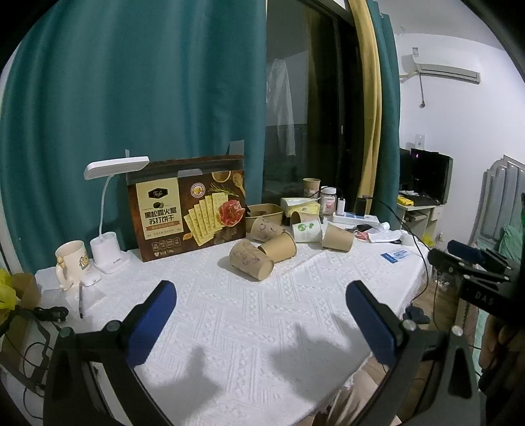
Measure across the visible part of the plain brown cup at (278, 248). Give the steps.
Physical size ≈ 6.1 cm
Opposite edges: (273, 238), (284, 260)
Size in the image = √((284 − 273)² + (260 − 238)²) = 25 px
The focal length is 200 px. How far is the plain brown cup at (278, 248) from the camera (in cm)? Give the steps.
Distance = focal length × physical size ÷ size in the image = 200 × 6.1 ÷ 25 = 48.8 cm
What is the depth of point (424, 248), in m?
0.530
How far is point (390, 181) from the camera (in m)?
1.016
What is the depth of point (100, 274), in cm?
39.5
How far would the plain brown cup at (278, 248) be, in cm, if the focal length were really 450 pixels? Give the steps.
Distance = focal length × physical size ÷ size in the image = 450 × 6.1 ÷ 25 = 109.8 cm
